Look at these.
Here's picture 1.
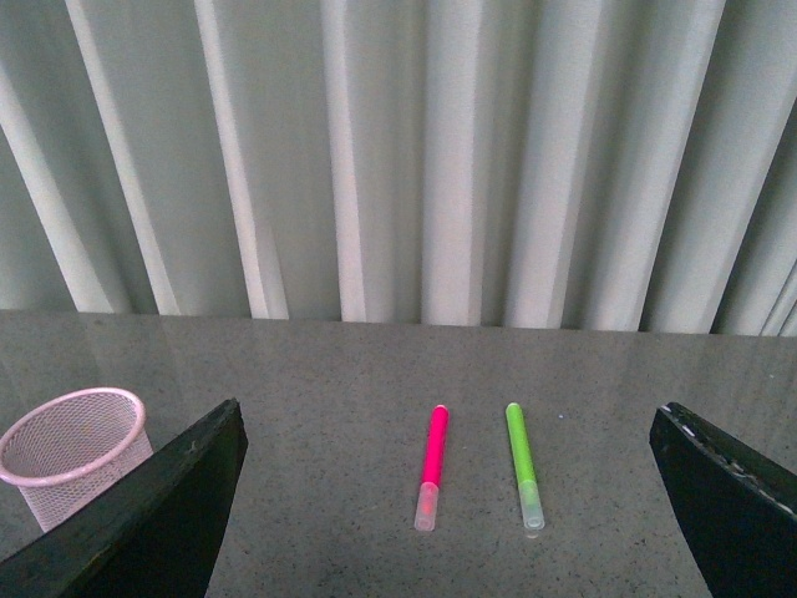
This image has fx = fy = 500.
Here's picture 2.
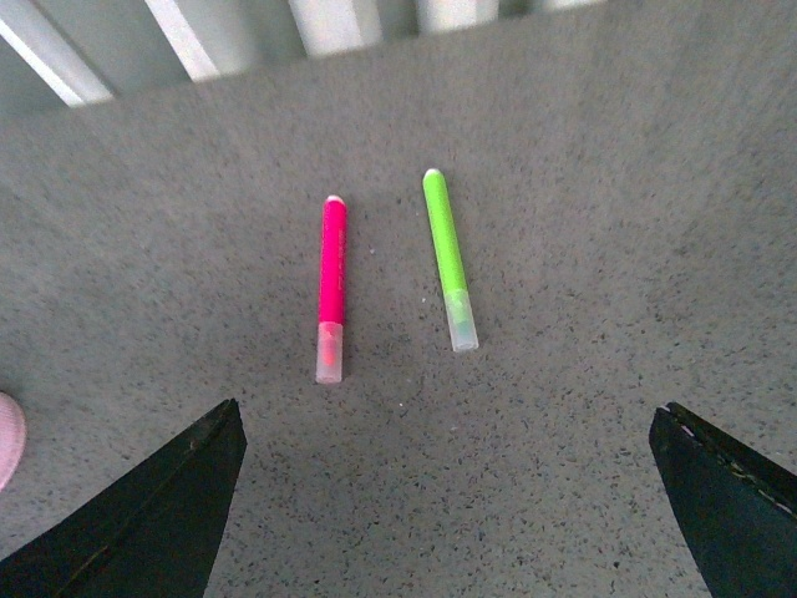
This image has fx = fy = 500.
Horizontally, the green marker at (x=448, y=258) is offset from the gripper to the right.
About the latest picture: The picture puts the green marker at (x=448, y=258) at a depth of 0.31 m.
